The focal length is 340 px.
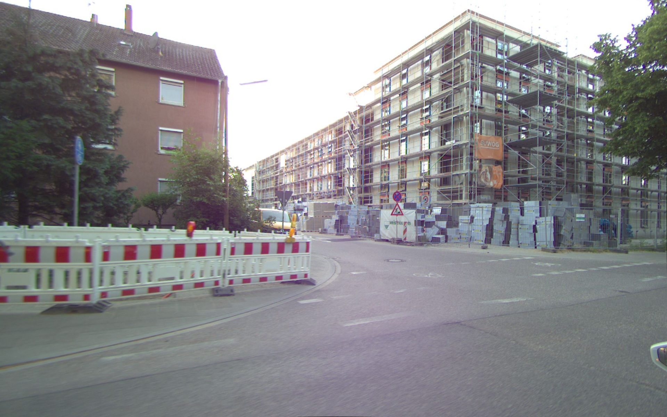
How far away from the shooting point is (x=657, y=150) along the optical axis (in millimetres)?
20071

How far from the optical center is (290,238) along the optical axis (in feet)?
26.1

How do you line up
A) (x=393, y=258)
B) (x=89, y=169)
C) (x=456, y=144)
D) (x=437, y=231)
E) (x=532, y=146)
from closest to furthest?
(x=89, y=169), (x=393, y=258), (x=437, y=231), (x=456, y=144), (x=532, y=146)

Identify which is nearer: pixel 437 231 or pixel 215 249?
pixel 215 249

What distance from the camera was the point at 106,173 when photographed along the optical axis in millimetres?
11397

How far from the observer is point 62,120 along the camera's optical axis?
36.3 ft

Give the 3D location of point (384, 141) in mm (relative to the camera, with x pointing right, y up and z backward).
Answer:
(4845, 6690, -34393)

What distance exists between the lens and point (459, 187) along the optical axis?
26391mm

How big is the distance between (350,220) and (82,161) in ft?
73.6

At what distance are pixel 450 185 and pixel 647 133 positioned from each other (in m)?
11.3

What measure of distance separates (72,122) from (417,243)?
612 inches

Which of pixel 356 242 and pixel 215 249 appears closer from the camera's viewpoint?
pixel 215 249

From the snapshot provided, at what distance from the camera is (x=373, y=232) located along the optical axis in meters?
22.6

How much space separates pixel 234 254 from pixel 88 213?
610 cm

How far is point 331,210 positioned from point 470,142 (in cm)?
1555

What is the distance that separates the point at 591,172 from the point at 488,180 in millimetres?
16139

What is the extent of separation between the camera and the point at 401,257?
12.7 m

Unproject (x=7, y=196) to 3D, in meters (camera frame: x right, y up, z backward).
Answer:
(-8.29, 0.35, -8.64)

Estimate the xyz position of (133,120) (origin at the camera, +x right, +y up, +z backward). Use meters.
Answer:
(-11.11, 4.79, -18.72)

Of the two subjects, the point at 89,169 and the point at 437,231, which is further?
the point at 437,231

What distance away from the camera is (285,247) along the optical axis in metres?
7.98

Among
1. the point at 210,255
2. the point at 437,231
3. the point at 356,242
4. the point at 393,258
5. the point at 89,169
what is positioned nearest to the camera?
the point at 210,255

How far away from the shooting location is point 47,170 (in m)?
8.78
